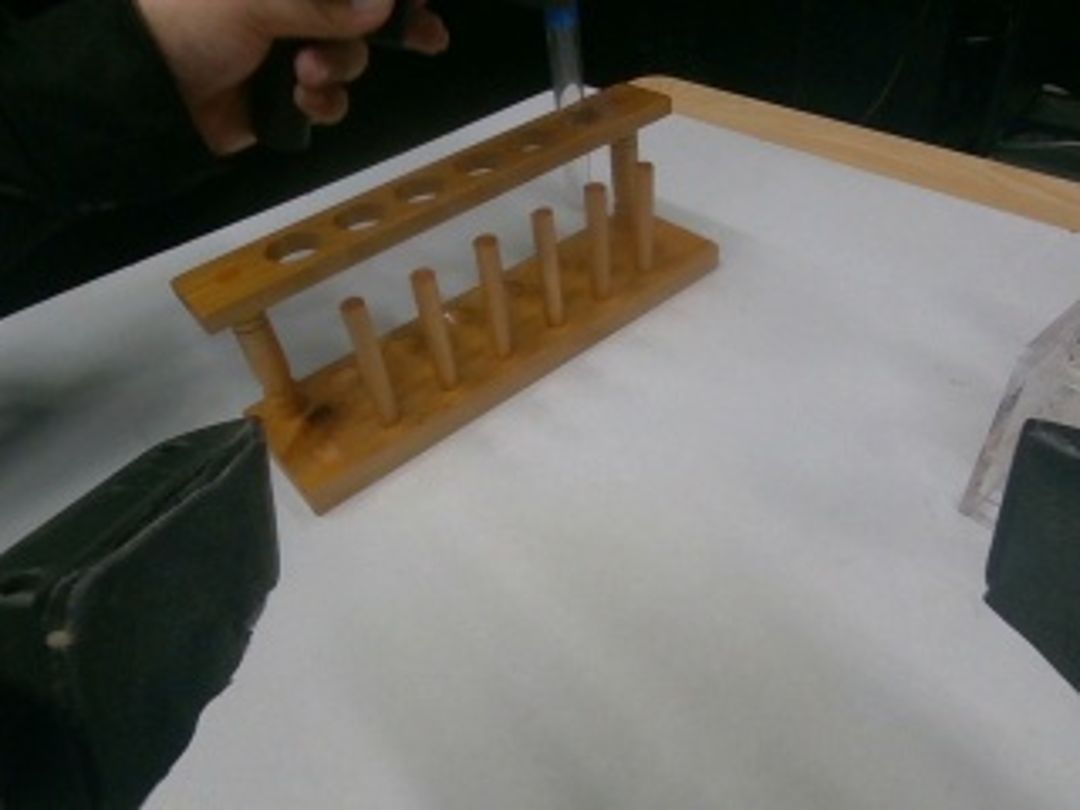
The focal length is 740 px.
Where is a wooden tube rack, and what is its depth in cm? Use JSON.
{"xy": [356, 416], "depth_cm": 31.2}
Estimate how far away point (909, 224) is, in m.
0.405
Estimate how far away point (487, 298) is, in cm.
30.9
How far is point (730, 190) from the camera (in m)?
0.456
